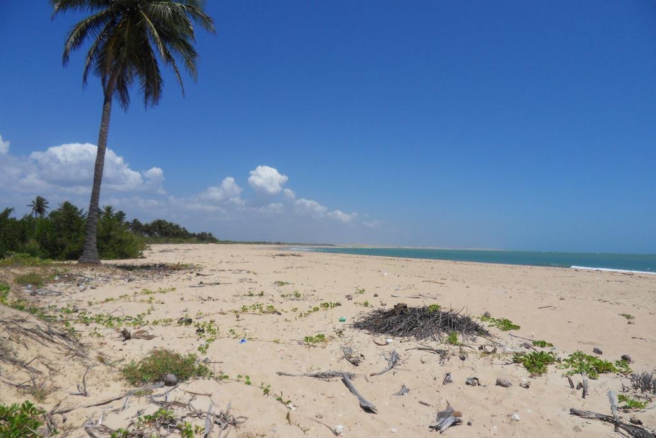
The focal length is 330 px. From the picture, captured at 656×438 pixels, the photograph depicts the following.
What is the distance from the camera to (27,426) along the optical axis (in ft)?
8.73

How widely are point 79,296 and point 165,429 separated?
21.6ft

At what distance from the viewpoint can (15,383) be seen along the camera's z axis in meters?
3.13

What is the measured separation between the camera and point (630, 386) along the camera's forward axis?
4062 millimetres

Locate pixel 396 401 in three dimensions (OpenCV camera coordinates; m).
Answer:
(0.79, 2.12, 3.81)

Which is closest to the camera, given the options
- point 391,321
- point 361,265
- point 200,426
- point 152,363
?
point 200,426

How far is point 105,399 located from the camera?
132 inches

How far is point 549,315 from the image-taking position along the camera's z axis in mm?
7246

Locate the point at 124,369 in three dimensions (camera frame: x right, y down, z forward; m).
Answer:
(-2.43, 1.80, 3.92)

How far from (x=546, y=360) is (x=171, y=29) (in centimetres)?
1669

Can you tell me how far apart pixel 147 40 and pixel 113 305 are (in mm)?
11826

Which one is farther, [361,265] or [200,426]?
[361,265]

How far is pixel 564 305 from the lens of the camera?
828cm

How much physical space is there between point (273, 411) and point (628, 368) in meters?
4.85

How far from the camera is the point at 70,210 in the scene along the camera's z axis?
54.4ft

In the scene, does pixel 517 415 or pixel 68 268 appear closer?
pixel 517 415

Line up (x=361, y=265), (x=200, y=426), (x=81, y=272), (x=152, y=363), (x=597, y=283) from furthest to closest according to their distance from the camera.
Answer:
(x=361, y=265)
(x=597, y=283)
(x=81, y=272)
(x=152, y=363)
(x=200, y=426)

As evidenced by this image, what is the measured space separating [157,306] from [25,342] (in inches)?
136

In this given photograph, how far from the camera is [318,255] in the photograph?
1252 inches

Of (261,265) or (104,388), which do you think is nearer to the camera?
(104,388)

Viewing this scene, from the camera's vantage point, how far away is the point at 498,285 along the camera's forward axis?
1302 centimetres

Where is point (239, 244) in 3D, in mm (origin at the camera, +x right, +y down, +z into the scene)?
(-17755, 5036, 66125)

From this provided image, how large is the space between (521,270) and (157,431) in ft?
73.0
